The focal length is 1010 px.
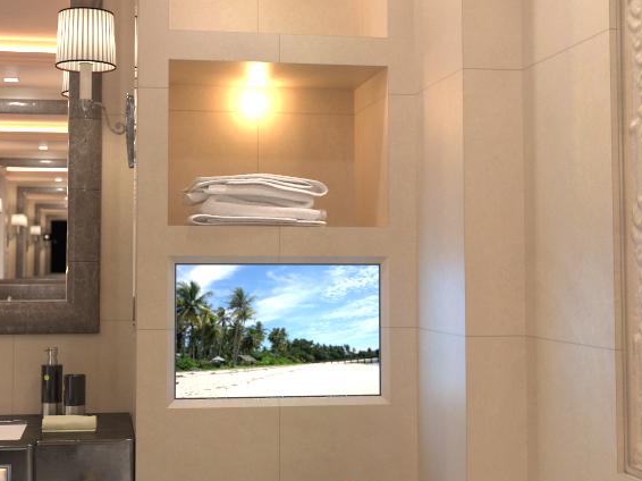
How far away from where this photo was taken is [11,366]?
9.88 ft

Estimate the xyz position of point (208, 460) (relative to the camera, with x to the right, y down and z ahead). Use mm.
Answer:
(-297, 577, 2645)

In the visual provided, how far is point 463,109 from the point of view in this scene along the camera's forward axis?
2427mm

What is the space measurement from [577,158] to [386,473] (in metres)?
1.05

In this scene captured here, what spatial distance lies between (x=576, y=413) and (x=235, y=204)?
103 centimetres

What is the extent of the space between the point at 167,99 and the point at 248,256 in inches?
18.6

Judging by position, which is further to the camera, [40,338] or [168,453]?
[40,338]

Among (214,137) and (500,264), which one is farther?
(214,137)

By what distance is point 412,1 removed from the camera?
280 cm

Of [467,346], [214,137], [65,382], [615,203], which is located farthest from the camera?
[214,137]

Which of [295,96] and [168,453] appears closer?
[168,453]

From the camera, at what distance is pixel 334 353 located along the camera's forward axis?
274 centimetres

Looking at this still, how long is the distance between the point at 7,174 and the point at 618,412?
190cm

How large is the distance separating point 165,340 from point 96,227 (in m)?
0.59

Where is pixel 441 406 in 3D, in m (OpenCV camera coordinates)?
(0.30, 0.42, 2.58)

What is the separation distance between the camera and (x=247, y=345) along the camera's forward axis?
2.69 m

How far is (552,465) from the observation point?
2.30 m

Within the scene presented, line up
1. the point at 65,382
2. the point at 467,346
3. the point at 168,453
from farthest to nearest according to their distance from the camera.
the point at 65,382, the point at 168,453, the point at 467,346

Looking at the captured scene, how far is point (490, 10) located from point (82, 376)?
1.50 m

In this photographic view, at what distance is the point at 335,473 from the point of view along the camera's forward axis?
272 centimetres

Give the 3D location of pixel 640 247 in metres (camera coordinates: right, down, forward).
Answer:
(0.62, 0.01, 1.99)

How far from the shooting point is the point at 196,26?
120 inches

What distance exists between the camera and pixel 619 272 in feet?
6.68
